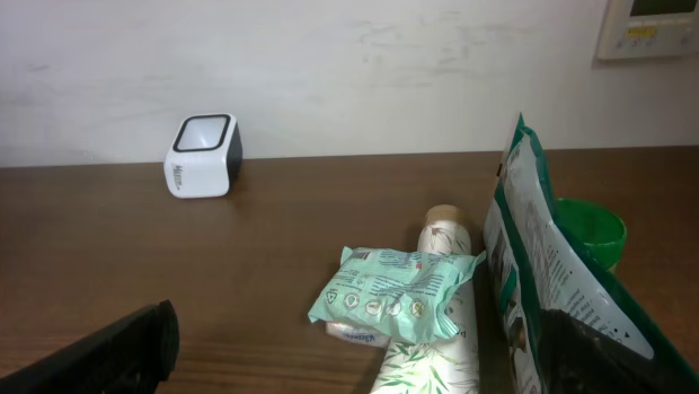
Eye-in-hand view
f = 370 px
the scanner located at <201, 156> to the pouch located at <546, 287> straight line (m): 0.454
spatial distance the spot at <97, 44> to the tube located at <426, 359> (m): 0.651
distance from camera to the control panel located at <663, 19> (m): 0.497
the scanner located at <201, 156> minus the pouch located at <546, 287> depth (m): 0.318
the tube located at <426, 359> distance from lens (m): 0.244
the spot at <655, 274> distance from lens (m): 0.344
closest between the spot at <335, 243> and the spot at <379, 202>: spot at <335, 243>
d(the control panel located at <663, 19>, the spot at <514, 23>) (m): 0.197
